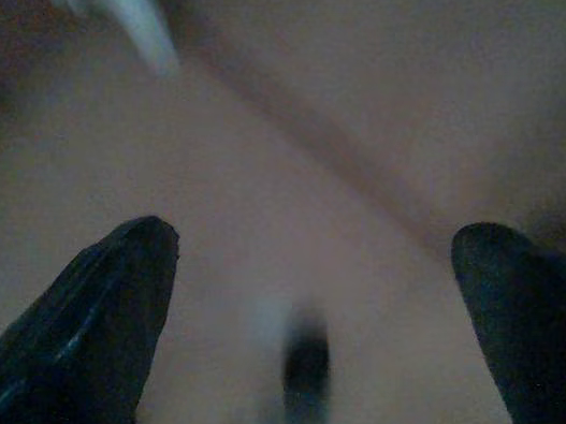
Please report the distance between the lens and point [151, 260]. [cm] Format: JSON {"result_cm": 8.3}
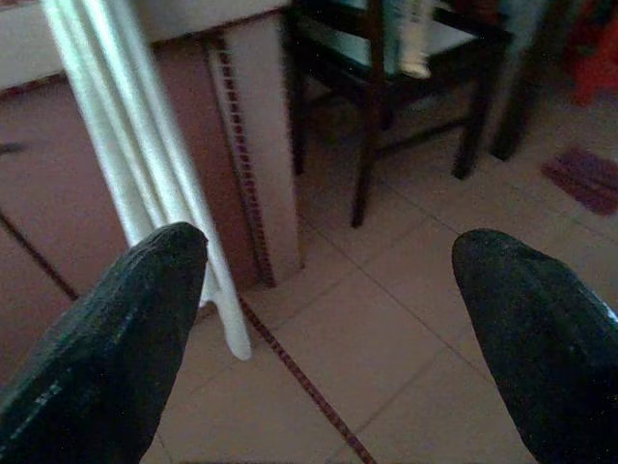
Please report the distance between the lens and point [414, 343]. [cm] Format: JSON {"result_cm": 84.7}
